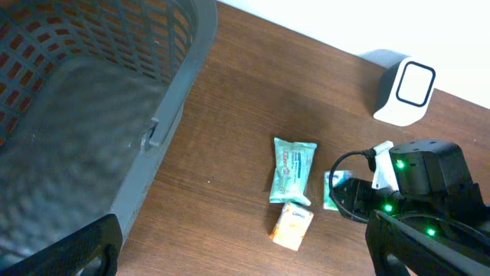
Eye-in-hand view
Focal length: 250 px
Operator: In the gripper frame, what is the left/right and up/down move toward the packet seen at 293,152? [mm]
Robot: right: 95 millimetres, down: 169 millimetres
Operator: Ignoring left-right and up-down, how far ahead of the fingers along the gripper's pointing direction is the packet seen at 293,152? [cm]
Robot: about 35.9 centimetres
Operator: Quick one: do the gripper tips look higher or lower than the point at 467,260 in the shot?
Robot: higher
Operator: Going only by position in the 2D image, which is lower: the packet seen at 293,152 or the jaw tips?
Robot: the jaw tips
